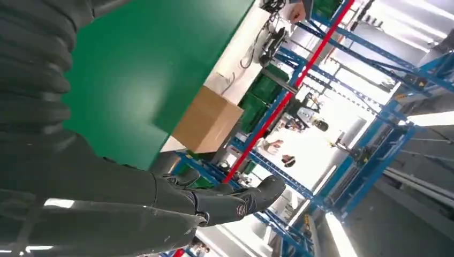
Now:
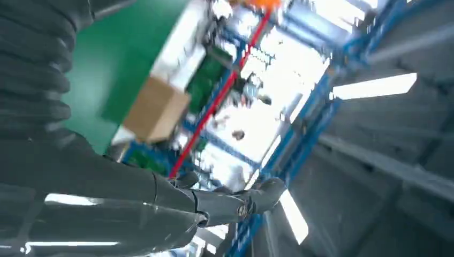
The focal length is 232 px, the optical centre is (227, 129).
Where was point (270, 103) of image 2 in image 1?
[326, 128]
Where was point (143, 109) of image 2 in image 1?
[194, 120]
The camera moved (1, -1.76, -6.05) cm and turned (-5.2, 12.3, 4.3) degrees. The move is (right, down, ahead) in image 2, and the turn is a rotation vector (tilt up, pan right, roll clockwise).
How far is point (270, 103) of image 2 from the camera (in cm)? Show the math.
Same point in image 1: (326, 128)
Lens distortion: small
Corrected for the turn = (326, 128) rotated by (5.2, -12.3, -4.3) degrees = (271, 102)
Parallax in x = 271 - 270 = 1 px, too small to triangulate
Depth ≈ 415.1 cm
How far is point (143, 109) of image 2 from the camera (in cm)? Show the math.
Same point in image 1: (194, 120)
Lens distortion: small
Corrected for the turn = (194, 120) rotated by (5.2, -12.3, -4.3) degrees = (139, 102)
Parallax in y = 102 - 109 = -7 px, too small to triangulate
Depth ≈ 80.1 cm
